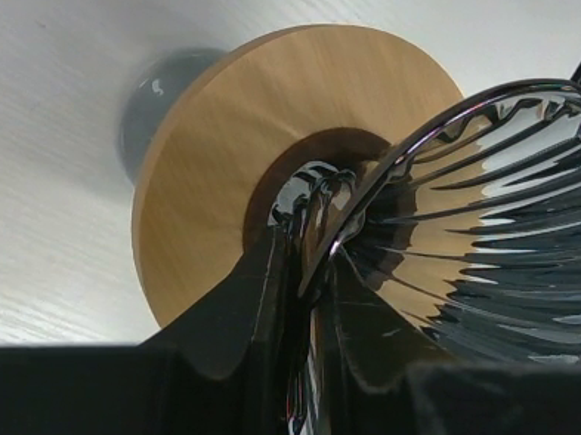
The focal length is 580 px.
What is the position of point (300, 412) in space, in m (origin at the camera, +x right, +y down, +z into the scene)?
(0.002, 0.038, 0.116)

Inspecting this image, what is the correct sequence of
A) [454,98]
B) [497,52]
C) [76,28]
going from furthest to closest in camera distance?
[497,52], [76,28], [454,98]

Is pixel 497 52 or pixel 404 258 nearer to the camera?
pixel 404 258

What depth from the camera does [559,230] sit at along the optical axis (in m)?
0.161

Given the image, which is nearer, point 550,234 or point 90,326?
point 550,234

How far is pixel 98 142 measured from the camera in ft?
0.911

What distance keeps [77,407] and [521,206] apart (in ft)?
0.490

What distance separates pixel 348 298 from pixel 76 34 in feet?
0.706

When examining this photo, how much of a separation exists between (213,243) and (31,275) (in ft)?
0.532

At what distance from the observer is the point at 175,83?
0.283m

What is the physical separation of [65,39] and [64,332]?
5.77 inches

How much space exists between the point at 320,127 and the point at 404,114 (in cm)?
2.9

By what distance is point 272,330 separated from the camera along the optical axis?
8.9 cm

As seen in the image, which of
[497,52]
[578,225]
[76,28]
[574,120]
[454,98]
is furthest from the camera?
[497,52]

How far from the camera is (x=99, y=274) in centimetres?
29.9

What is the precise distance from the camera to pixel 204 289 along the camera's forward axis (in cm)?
16.6

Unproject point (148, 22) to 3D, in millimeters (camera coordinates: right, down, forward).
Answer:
(-68, -93, 270)

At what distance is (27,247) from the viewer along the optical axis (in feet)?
0.917

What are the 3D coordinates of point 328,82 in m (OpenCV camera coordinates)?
(0.011, -0.039, 0.162)

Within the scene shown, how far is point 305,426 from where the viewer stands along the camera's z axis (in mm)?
121

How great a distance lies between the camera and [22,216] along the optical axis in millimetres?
274

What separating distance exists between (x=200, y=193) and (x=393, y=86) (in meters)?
0.066
